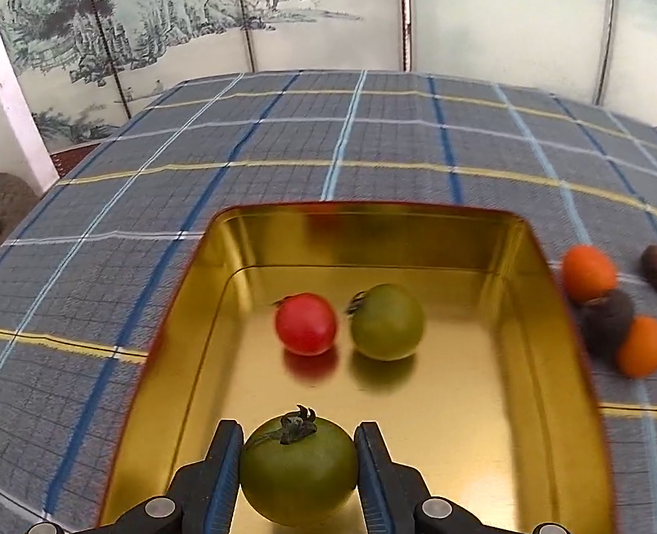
- depth of the point at (4, 505)
- 13.3cm
- Find a red tomato and give the pixel.
- (306, 324)
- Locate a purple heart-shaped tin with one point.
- no purple heart-shaped tin visible
- Report the depth value at the gold toffee tin at (191, 304).
- 18.4cm
